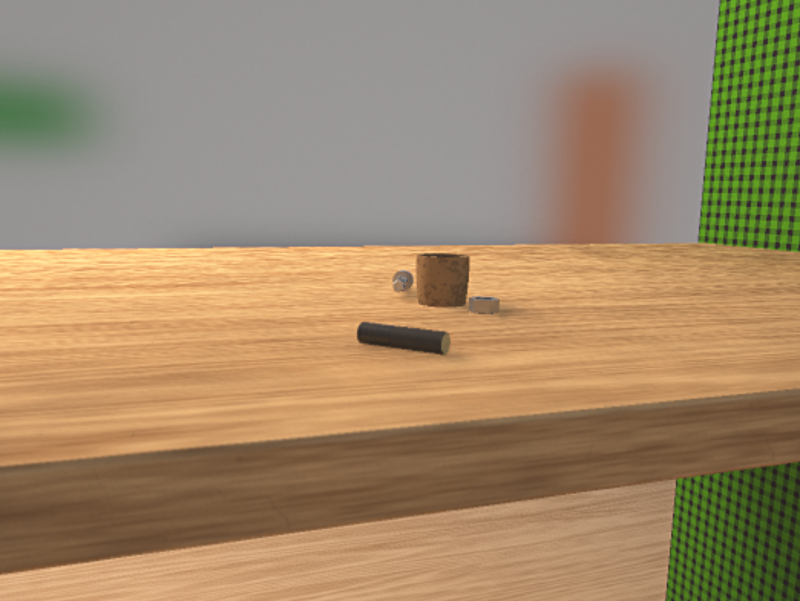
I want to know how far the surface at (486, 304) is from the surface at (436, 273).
40 millimeters
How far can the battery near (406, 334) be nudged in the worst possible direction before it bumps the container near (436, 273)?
115 millimeters
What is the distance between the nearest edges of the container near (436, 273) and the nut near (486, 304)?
14 millimeters
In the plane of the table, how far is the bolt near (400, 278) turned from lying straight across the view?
84°
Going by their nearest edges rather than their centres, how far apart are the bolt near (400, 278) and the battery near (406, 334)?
148 millimeters
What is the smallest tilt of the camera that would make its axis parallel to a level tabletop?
9°
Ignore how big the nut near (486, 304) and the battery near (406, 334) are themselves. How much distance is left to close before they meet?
105 millimeters
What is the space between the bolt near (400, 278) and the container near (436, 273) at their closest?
18 millimeters
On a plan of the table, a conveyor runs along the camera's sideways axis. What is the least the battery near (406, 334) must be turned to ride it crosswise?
62°
